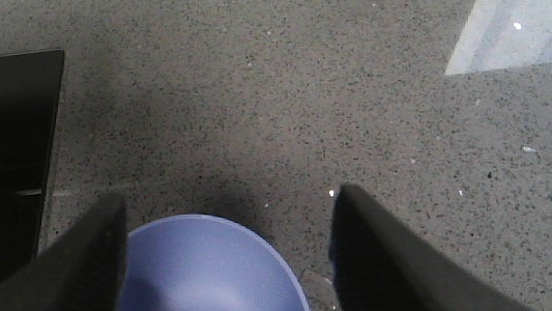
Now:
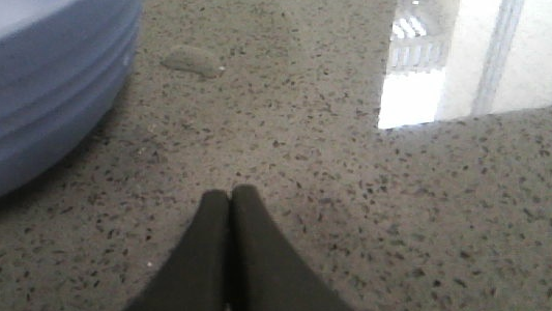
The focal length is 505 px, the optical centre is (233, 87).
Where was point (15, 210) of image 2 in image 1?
out of view
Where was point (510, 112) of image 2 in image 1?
out of view
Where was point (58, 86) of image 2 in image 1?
out of view
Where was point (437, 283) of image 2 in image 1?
out of view
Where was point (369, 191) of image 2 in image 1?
out of view
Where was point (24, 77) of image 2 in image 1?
out of view
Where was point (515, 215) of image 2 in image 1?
out of view
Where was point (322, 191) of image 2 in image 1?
out of view
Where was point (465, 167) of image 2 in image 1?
out of view
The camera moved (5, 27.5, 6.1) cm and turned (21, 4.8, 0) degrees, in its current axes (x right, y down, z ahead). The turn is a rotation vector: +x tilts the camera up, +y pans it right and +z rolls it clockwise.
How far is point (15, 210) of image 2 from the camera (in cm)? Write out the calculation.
In image 1: out of view, so can't triangulate
Depth by eye ≈ 16.5 cm
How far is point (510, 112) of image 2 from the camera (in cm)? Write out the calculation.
In image 1: out of view, so can't triangulate
Depth by eye ≈ 19.0 cm
